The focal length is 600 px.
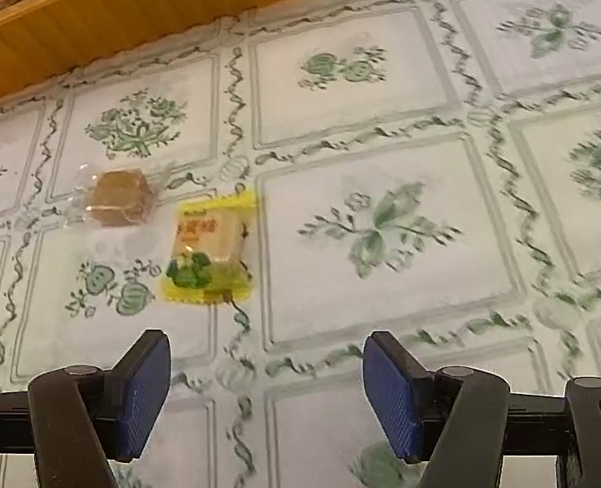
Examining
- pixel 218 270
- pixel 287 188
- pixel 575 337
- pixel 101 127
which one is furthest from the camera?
pixel 101 127

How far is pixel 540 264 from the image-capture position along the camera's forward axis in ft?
0.61

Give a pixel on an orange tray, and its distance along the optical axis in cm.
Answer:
[139,11], 28.3 cm

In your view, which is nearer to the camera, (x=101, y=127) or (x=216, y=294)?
(x=216, y=294)

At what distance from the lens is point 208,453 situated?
0.18m

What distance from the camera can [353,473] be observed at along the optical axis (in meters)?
0.17

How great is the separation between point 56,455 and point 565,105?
217mm

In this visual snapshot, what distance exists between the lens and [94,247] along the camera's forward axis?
0.24 m

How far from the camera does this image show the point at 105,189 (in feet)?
0.79

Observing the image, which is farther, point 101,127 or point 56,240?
point 101,127

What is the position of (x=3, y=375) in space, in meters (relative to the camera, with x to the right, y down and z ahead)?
(-0.114, 0.053, 0.212)

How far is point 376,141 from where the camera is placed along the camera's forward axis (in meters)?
0.23

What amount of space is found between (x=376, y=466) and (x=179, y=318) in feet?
0.28

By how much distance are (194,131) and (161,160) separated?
20mm

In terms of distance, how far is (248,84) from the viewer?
0.27 m

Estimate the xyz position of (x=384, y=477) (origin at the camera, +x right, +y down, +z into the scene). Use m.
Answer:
(0.024, 0.066, 0.163)

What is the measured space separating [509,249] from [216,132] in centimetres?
13.3

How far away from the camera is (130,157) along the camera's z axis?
0.26 m
